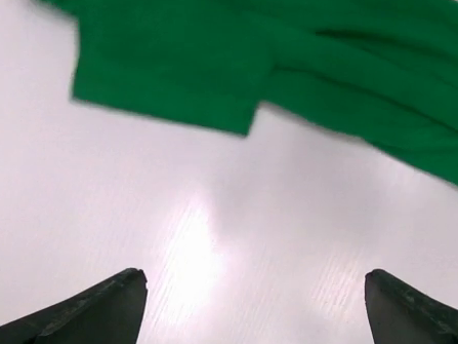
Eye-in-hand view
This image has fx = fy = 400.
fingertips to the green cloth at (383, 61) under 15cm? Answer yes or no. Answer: No.
